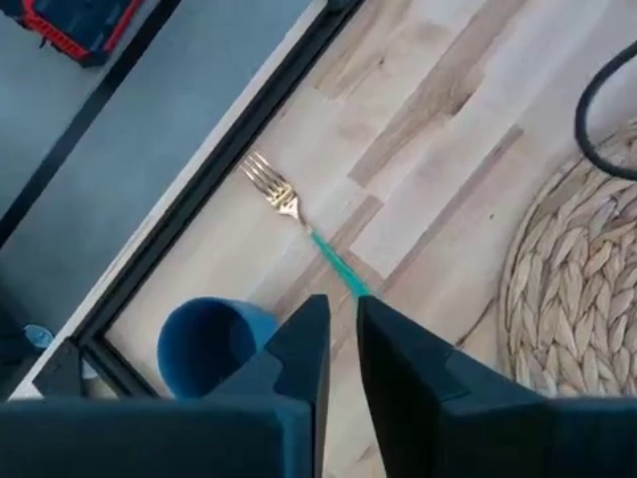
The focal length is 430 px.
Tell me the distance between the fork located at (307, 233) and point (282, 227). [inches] Around 1.0 in
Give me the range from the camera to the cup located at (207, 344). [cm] Around 35.5 cm
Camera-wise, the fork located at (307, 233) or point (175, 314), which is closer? Point (175, 314)
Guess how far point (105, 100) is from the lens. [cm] Around 149.9 cm
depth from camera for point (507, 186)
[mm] Around 370 mm
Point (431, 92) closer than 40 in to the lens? Yes
